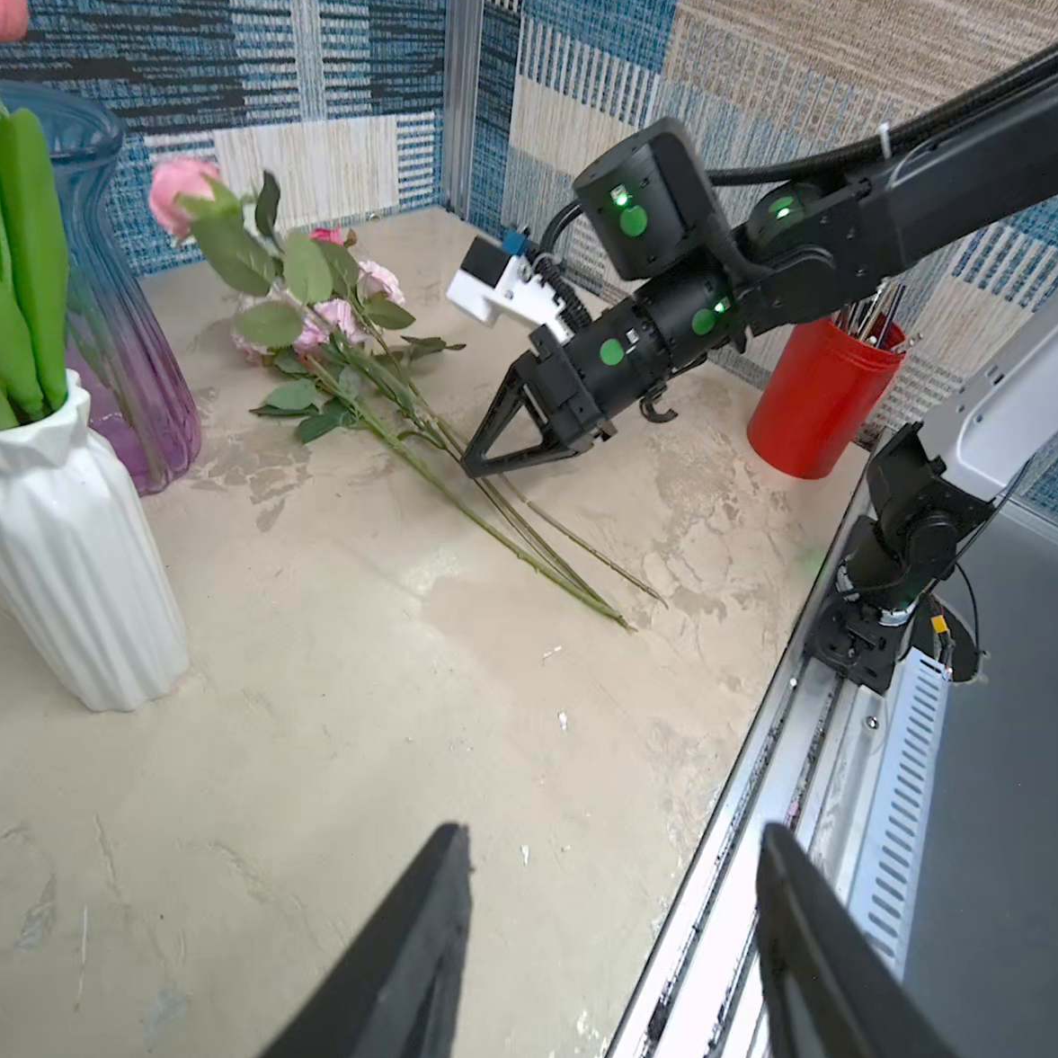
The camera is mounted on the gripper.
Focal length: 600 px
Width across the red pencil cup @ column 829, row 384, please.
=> approximately 10 cm
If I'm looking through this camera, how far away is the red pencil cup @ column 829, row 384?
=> approximately 59 cm
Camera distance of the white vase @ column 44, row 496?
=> approximately 24 cm
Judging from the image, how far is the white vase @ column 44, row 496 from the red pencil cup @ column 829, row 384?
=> approximately 57 cm
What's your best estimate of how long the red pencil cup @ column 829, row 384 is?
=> approximately 15 cm
